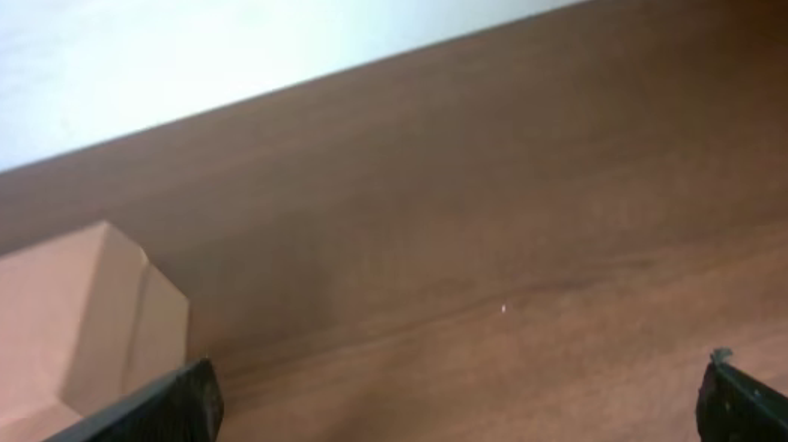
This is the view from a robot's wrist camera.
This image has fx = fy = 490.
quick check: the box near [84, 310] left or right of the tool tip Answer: I'm going with left.
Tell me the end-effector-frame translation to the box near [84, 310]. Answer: Shift 21.7 cm left, 9.9 cm down and 15.4 cm forward.
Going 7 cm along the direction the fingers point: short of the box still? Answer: yes
